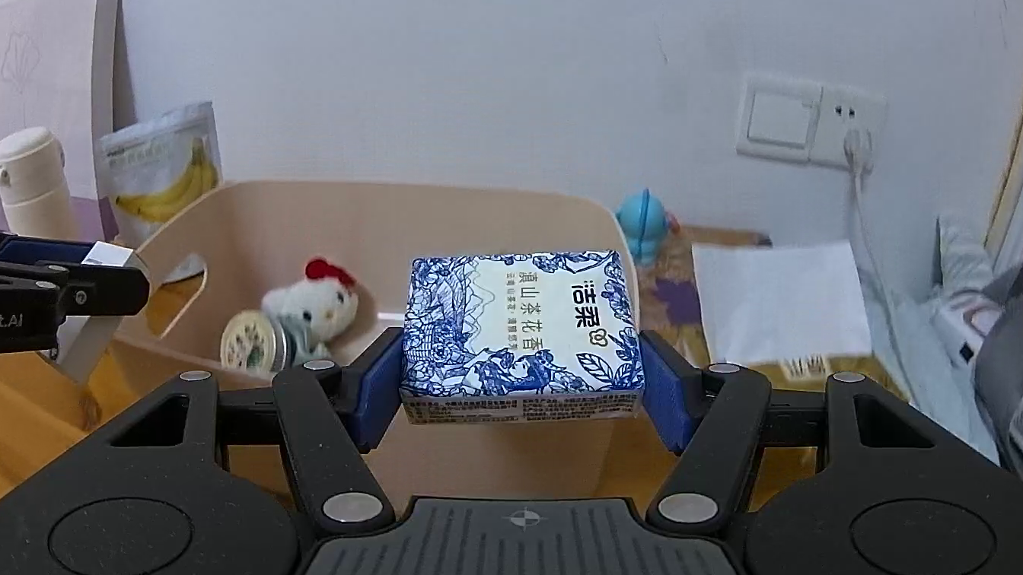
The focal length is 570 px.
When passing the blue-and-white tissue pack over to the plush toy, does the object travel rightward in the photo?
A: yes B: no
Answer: B: no
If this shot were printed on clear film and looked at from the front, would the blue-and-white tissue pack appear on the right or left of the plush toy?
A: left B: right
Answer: B: right
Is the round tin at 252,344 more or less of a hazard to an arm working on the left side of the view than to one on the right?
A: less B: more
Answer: B: more
